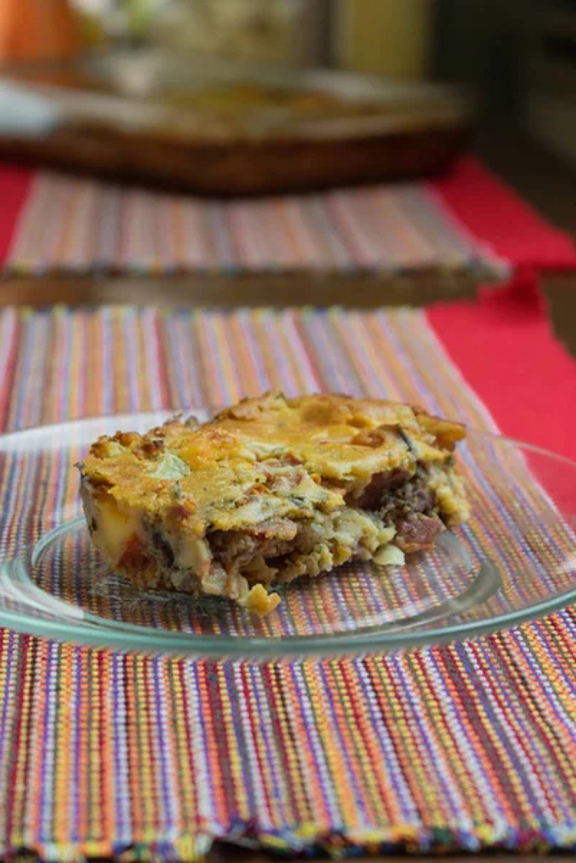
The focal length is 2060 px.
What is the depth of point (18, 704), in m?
0.592
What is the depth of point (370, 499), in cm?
65.6
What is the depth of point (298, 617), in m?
0.612
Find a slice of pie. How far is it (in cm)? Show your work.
Pixel: (272, 495)
Edges: (88, 518), (457, 469)
Span in the image = √((457 - 88)² + (518 - 469)²) = 372 px
Actual span ≈ 11.5 cm
Distance from the camera = focal length × actual span / span in the image = 2060 × 11.5 / 372 = 63.7 cm
